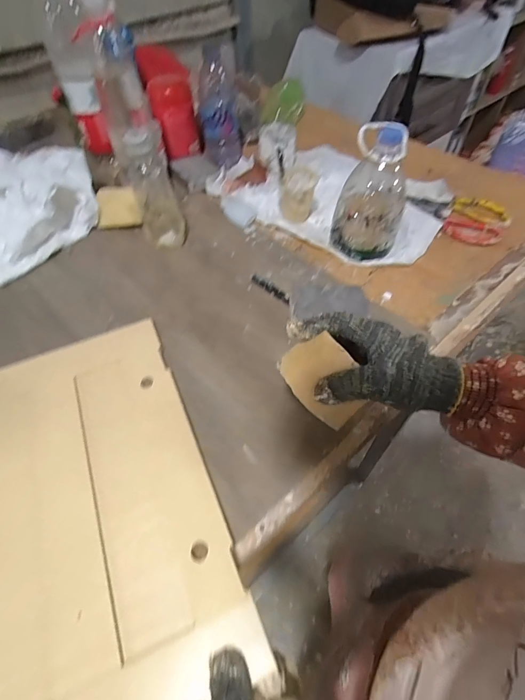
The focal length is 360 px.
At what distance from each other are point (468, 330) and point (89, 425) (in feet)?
1.581

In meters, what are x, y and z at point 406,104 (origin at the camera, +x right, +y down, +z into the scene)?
(0.513, -0.873, 1.271)

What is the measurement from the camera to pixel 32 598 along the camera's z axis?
292 millimetres

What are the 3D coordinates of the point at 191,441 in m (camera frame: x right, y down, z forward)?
(-0.074, 0.095, 0.373)

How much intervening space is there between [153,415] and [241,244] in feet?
1.067

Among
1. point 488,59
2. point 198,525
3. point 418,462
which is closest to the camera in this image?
point 198,525

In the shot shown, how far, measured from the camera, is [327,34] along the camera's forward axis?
3.998 feet

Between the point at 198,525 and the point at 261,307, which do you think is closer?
the point at 198,525

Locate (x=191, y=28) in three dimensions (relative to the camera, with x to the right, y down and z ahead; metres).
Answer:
(-0.227, -1.025, 1.141)

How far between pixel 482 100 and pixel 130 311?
2235 millimetres

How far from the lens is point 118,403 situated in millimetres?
402

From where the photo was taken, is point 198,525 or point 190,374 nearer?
point 198,525

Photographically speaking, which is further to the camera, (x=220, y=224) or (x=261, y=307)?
(x=220, y=224)

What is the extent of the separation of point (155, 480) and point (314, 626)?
88.1 centimetres

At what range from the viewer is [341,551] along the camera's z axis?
3.425 ft

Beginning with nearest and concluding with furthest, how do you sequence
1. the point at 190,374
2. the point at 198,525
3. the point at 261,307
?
the point at 198,525 < the point at 190,374 < the point at 261,307

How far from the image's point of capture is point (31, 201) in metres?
0.548

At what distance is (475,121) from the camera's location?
2033 mm

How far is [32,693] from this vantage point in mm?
257

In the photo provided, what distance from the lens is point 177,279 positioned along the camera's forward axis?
53.4 cm

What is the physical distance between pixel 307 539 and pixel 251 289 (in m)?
0.839

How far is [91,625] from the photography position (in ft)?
0.922
